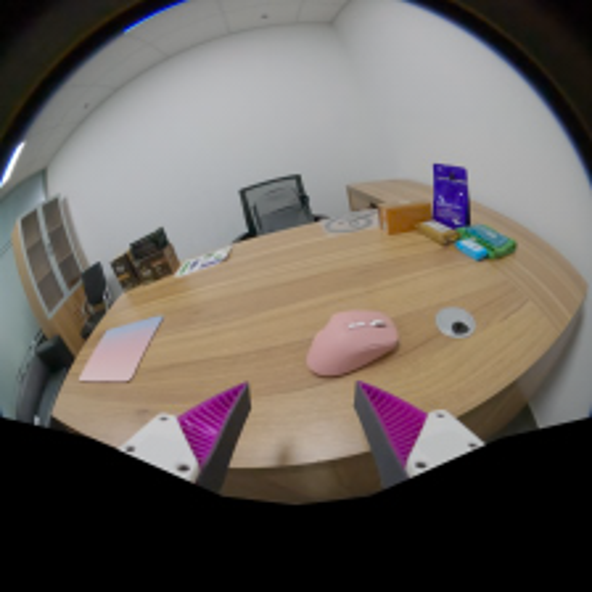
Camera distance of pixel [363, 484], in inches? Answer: It's 14.5 in away.
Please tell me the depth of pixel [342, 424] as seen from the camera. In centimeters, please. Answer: Depth: 21.3 cm.
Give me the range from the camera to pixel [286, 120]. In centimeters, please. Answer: Around 144.4 cm.
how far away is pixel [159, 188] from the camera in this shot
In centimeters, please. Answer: That's 160.7 cm.
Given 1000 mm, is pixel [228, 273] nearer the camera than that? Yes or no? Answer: Yes.
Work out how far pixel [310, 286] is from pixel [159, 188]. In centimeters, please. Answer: Estimated: 192.0 cm.
